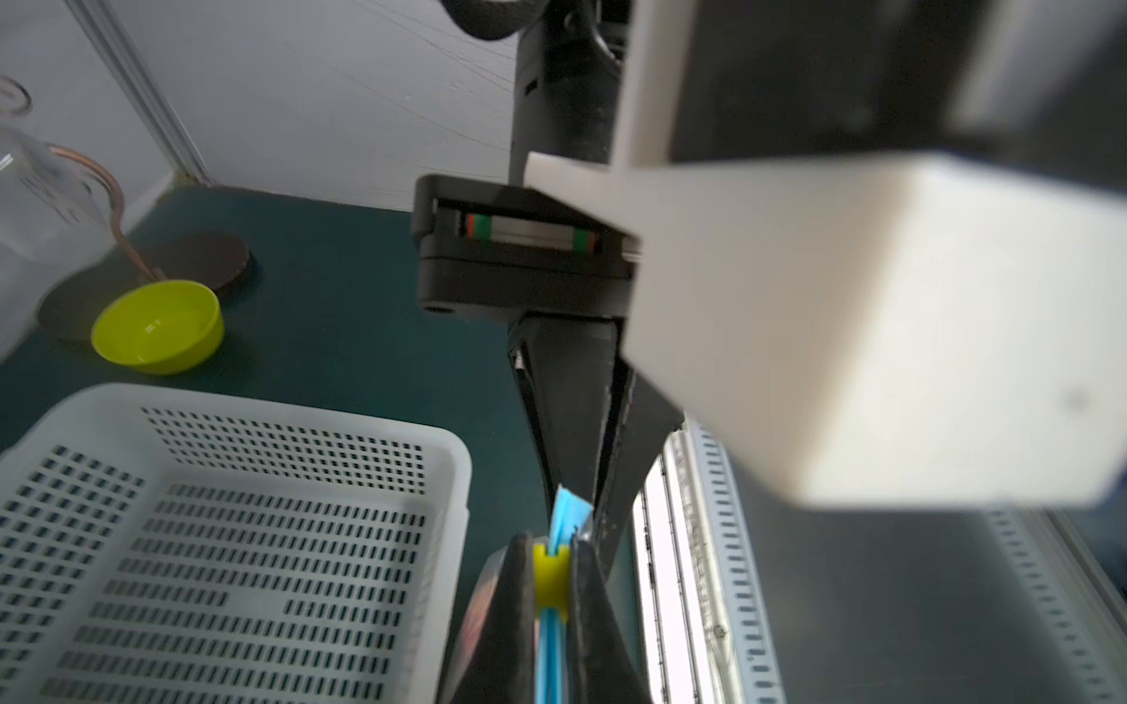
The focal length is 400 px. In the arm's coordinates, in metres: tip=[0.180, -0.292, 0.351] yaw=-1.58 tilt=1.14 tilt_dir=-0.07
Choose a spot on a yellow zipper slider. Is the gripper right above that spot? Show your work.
Yellow zipper slider: at (552, 579)
Going straight down, the gripper lands at: (509, 643)
Gap right in the picture ≈ -0.002 m
Gap up in the picture ≈ -0.004 m
Picture right, in the arm's axes = (cos(yaw), sin(yaw)) = (cos(-1.58), sin(-1.58)) = (-0.009, -1.000)
Picture up, in the arm's axes = (-sin(yaw), cos(yaw)) = (1.000, -0.009)
Move = gap right × picture right + gap up × picture up = -0.002 × (-0.009, -1.000) + (-0.004) × (1.000, -0.009) = (-0.004, 0.002) m
New position = tip + move = (0.180, -0.292) + (-0.004, 0.002) = (0.176, -0.290) m
Length of the move = √((-0.004)² + 0.002²) = 0.004 m
Lined up (within 0.02 m)? 0.004 < 0.02, so yes
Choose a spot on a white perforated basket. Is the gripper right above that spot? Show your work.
White perforated basket: at (213, 535)
Going straight down, the gripper lands at: (509, 643)
Gap right in the picture ≈ -0.284 m
Gap up in the picture ≈ 0.075 m
Picture right, in the arm's axes = (cos(yaw), sin(yaw)) = (cos(-1.58), sin(-1.58)) = (-0.009, -1.000)
Picture up, in the arm's axes = (-sin(yaw), cos(yaw)) = (1.000, -0.009)
Move = gap right × picture right + gap up × picture up = -0.284 × (-0.009, -1.000) + 0.075 × (1.000, -0.009) = (0.078, 0.283) m
New position = tip + move = (0.180, -0.292) + (0.078, 0.283) = (0.258, -0.009) m
Length of the move = √(0.078² + 0.283²) = 0.294 m
Lined up (within 0.02 m)? 0.294 ≥ 0.02, so no
